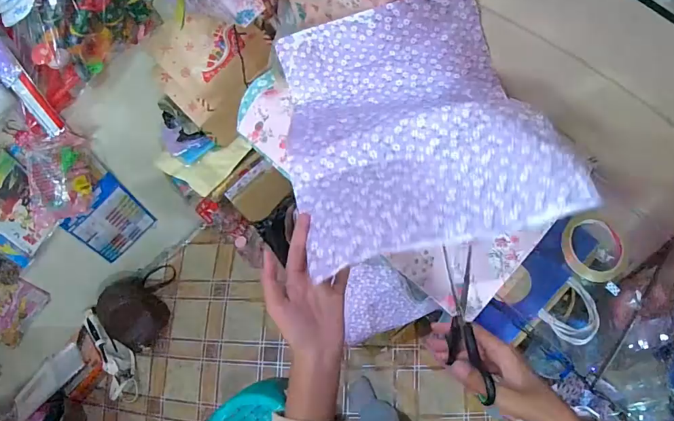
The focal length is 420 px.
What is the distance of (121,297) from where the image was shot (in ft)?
4.984

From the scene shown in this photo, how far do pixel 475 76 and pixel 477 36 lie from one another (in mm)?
66

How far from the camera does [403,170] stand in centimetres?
45.9

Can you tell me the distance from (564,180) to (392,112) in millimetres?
216

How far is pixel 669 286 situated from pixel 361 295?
0.793m

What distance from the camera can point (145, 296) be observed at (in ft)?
5.153

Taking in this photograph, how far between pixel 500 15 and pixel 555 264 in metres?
0.400

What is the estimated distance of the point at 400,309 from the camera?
1.126 m

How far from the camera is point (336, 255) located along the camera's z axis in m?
0.406

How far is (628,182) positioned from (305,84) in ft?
1.707

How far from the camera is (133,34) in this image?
0.889 m

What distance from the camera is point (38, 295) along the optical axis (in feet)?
4.061

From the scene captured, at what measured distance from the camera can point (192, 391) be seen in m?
1.436

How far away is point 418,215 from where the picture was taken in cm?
40.9

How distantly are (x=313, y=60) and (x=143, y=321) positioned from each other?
4.416 ft

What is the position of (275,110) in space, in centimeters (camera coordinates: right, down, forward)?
(-10.5, -16.9, 68.6)

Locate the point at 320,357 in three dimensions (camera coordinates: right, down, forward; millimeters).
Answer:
(-18, 139, 384)

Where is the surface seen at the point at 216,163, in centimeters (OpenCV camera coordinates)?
(-34.9, -14.1, 117.7)
